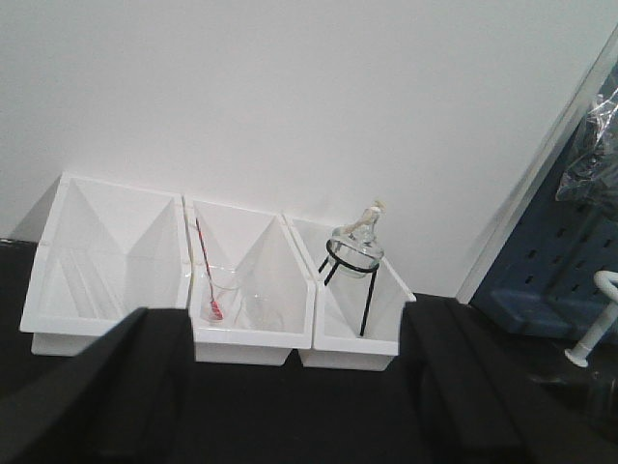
Question: The surface at (362, 227) vs the surface at (309, 224): is the first one farther from the camera? Answer yes or no.
Answer: No

Question: Can you see the bins? Answer yes or no.
Answer: Yes

Question: Quick one: depth of the surface at (412, 274)?
Answer: 90.6 cm

